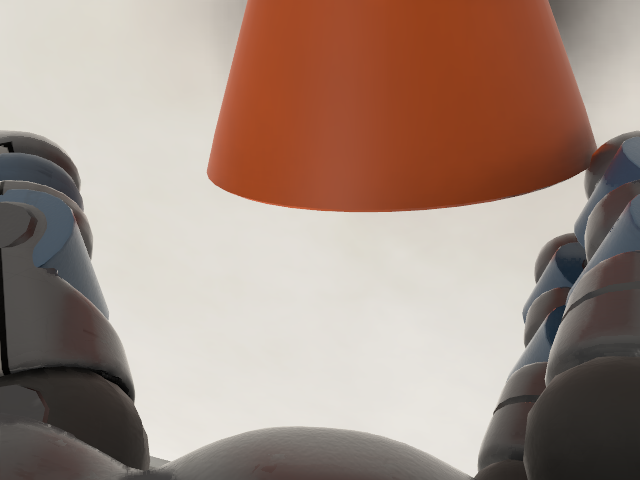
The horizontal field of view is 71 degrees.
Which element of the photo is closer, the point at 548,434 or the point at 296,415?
the point at 548,434

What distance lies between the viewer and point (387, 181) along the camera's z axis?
8.9 centimetres

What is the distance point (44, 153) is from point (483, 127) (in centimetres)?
9.5

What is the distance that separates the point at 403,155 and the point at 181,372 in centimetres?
37.4

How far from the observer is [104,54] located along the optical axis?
199mm

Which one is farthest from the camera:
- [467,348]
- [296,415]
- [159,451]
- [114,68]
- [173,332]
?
[159,451]

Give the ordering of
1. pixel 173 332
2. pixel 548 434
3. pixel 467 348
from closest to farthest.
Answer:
pixel 548 434 < pixel 467 348 < pixel 173 332

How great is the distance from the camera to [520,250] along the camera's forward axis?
8.81 inches

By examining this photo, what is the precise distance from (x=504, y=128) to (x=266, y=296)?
0.228 metres

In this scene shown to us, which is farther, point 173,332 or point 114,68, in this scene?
point 173,332

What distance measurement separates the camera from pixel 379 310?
281 mm

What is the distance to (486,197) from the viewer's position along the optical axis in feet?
0.292

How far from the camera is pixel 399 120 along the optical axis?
0.289 ft

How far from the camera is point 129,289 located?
328 millimetres

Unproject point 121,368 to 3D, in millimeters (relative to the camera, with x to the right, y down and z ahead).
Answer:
(-30, 19, 67)

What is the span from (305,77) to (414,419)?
0.341 metres

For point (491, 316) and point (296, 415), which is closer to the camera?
point (491, 316)

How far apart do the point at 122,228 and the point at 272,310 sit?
0.110 meters

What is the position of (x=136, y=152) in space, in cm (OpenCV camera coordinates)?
(-9.6, -4.6, 23.5)

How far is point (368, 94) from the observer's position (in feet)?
0.293

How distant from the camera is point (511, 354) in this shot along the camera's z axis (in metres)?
0.283

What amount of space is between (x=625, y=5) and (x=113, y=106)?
0.213 m

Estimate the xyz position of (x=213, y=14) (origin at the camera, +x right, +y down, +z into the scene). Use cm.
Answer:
(-4.2, -8.9, 17.6)
